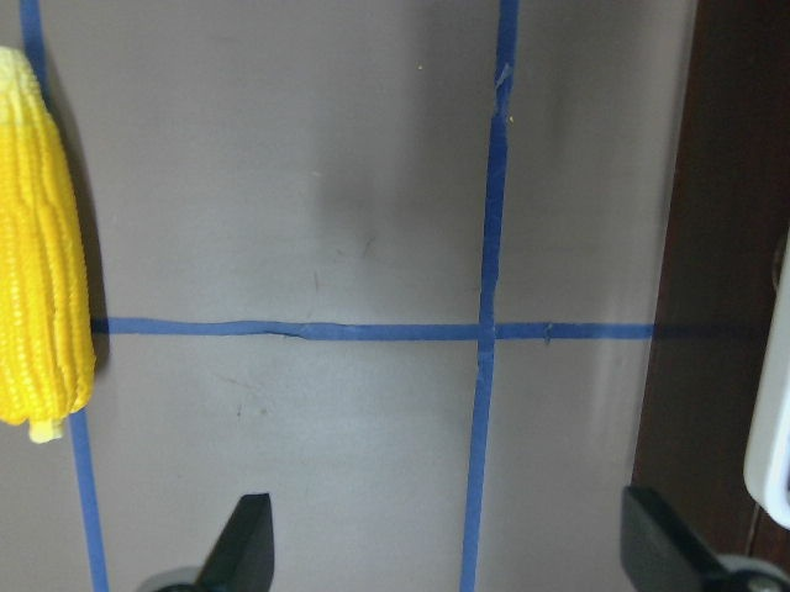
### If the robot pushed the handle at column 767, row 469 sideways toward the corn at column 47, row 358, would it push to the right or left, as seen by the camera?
left

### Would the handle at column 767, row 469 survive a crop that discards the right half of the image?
no

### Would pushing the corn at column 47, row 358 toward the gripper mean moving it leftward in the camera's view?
no

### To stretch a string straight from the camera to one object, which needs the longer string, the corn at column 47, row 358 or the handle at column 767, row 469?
the corn

